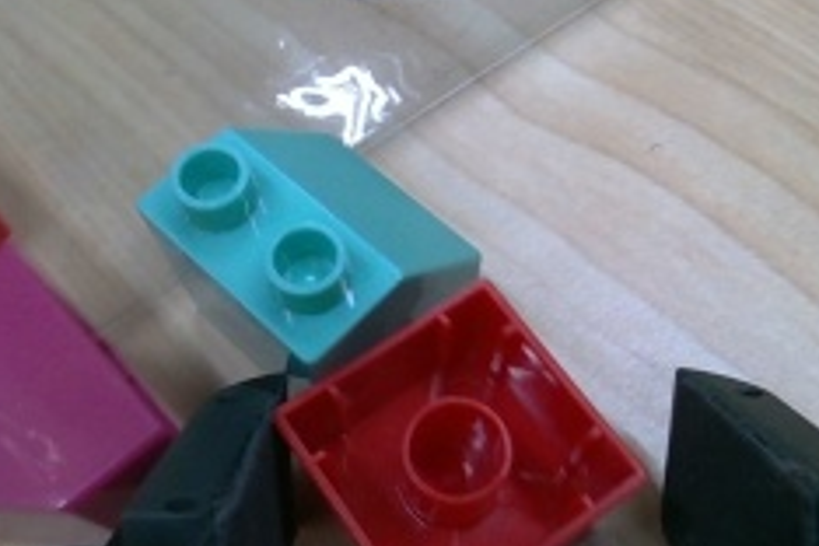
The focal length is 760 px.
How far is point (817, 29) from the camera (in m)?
0.14
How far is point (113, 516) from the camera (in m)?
0.08
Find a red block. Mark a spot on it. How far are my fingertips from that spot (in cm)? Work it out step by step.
Where the fingertips would meet: at (475, 433), depth ≈ 11.2 cm
Red block: at (463, 460), depth ≈ 8.6 cm
Ahead = object depth - fingertip depth = 8.6 - 11.2 = -2.6 cm
Right of the fingertips ≈ -0.3 cm
Down from the fingertips ≈ 0.1 cm
Distance = √(ahead² + right² + down²) = √((-2.6)² + (-0.3)² + 0.1²) = 2.6 cm
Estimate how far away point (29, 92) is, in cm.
13.4
